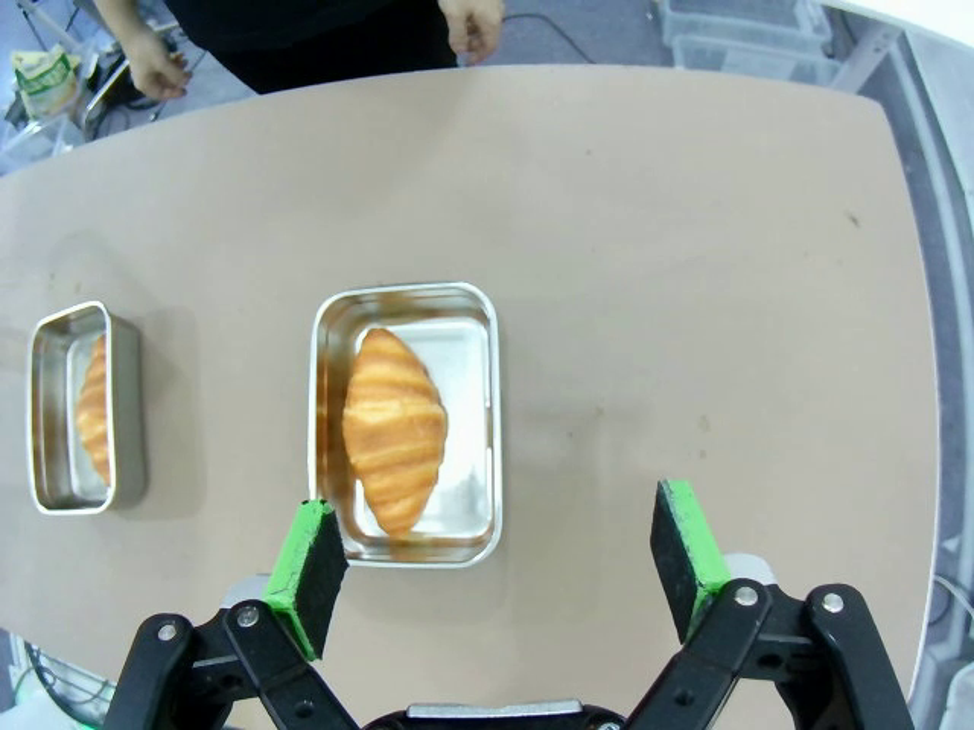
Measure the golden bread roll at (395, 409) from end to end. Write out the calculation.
Real size ≈ 12.8 cm
Edge pixels: (383, 527), (403, 343)
Size in pixels = √((403 − 383)² + (527 − 343)²) = 185 px
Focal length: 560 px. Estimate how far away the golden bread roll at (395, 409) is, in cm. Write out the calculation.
Depth = focal length × real size ÷ size in pixels = 560 × 12.8 ÷ 185 = 38.7 cm
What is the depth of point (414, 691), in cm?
37.6
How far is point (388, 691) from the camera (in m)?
0.379
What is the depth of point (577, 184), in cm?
41.3
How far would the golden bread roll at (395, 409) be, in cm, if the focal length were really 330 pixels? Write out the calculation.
Depth = focal length × real size ÷ size in pixels = 330 × 12.8 ÷ 185 = 22.8 cm
